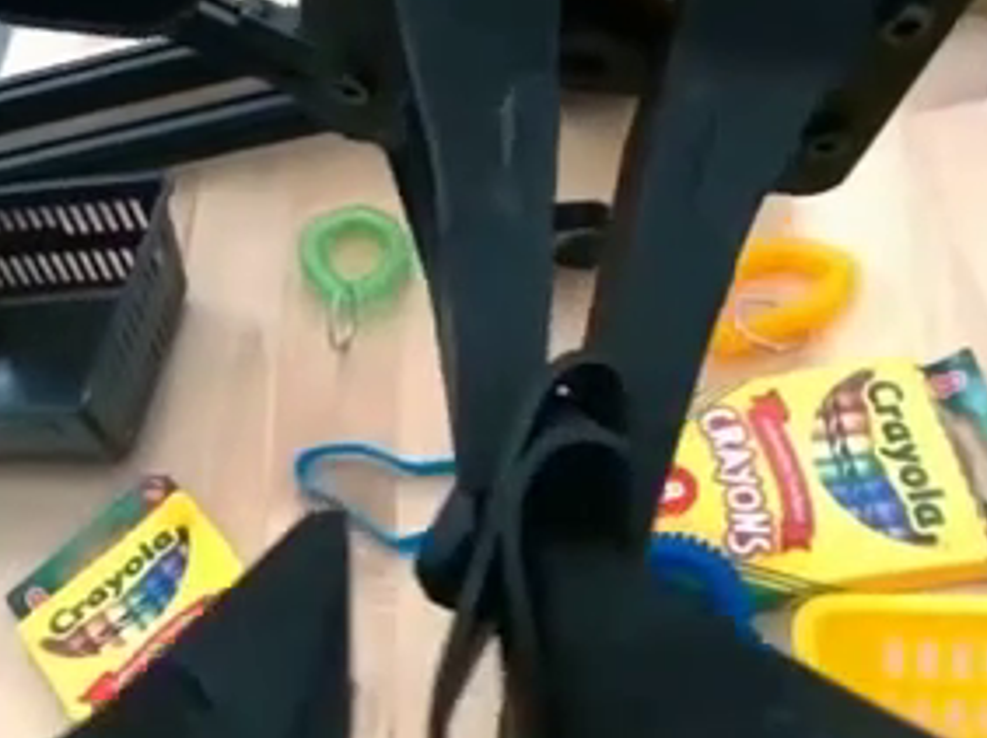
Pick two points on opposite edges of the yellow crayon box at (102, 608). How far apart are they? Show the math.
Physical size: about 7.2 cm
Endpoints: (40, 665), (206, 515)
Size in pixels = sqrt((206 - 40)^2 + (665 - 515)^2) = 224 px
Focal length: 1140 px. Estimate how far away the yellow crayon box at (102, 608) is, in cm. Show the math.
Distance = focal length * physical size / size in pixels = 1140 * 7.2 / 224 = 36.6 cm
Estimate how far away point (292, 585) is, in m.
0.087
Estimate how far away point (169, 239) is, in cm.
43.9
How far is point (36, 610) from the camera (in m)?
0.383
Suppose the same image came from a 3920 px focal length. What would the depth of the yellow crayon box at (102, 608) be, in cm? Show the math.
Distance = focal length * physical size / size in pixels = 3920 * 7.2 / 224 = 126.0 cm
